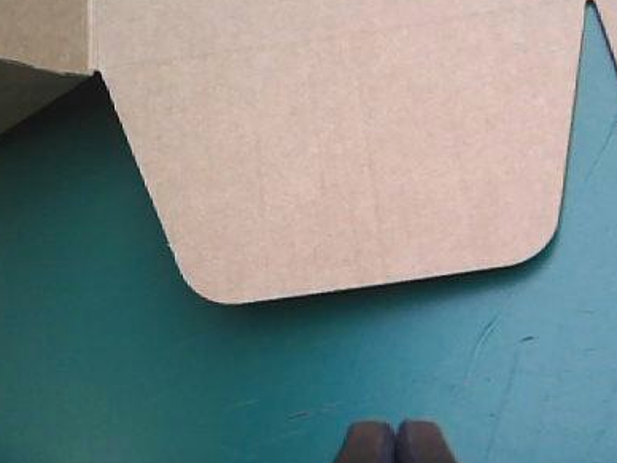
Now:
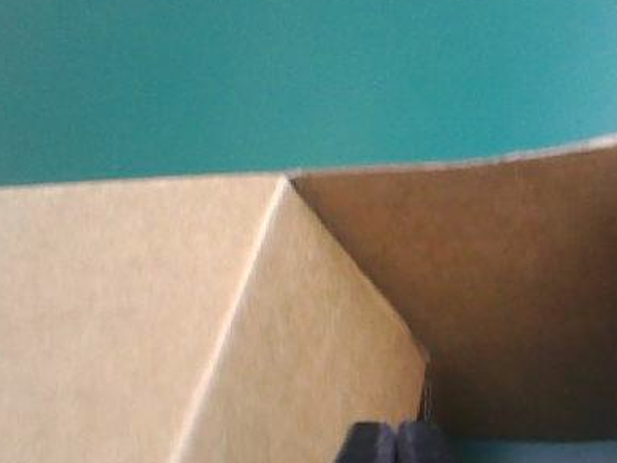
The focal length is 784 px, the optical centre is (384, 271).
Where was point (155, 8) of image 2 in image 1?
out of view
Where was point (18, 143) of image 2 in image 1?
out of view
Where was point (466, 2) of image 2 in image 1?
out of view
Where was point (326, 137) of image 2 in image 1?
out of view
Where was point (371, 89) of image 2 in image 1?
out of view
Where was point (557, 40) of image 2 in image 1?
out of view
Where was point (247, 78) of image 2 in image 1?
out of view
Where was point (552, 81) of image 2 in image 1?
out of view
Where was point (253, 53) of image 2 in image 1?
out of view
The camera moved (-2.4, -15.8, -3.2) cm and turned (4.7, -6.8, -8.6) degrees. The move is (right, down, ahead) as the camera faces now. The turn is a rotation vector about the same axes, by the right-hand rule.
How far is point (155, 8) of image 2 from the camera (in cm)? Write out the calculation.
Match in image 1: out of view, so can't triangulate
Depth ~ 55.3 cm
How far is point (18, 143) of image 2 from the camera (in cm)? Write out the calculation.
Match in image 1: out of view, so can't triangulate
Depth ~ 53.2 cm
